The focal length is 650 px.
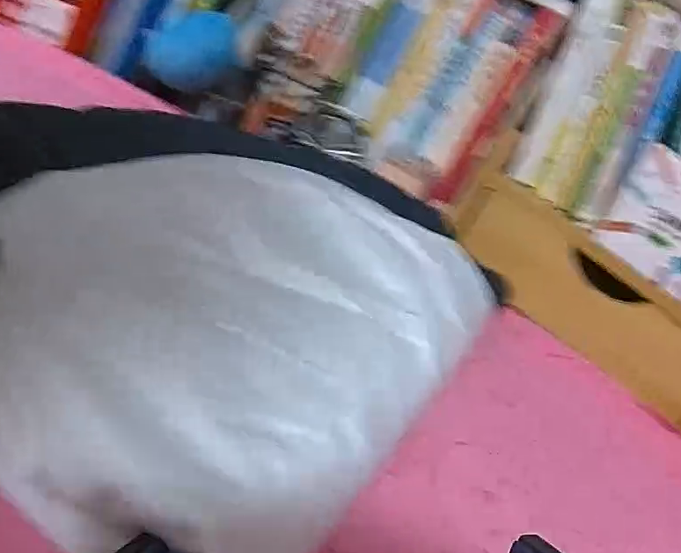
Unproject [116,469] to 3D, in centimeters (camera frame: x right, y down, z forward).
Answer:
(-5.5, 4.6, 15.0)

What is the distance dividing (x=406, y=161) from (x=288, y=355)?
0.36m

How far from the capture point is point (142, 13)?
541 mm

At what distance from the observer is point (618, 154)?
0.52 meters

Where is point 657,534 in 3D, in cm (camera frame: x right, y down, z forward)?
(17.5, 13.5, 31.0)

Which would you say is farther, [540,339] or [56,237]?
[540,339]

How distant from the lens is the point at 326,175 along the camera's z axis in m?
0.33

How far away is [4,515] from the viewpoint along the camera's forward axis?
144 millimetres

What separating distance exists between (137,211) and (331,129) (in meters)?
0.34

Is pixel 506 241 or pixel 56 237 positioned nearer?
pixel 56 237

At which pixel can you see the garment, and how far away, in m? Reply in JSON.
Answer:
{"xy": [188, 330], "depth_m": 0.198}

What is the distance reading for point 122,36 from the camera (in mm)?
549

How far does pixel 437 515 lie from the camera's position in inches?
9.29

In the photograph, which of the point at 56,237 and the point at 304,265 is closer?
the point at 56,237

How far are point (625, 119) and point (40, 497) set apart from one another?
521 mm

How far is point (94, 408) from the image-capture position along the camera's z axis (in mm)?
165

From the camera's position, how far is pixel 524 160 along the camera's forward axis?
0.55 meters

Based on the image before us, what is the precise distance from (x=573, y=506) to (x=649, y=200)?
0.883 ft
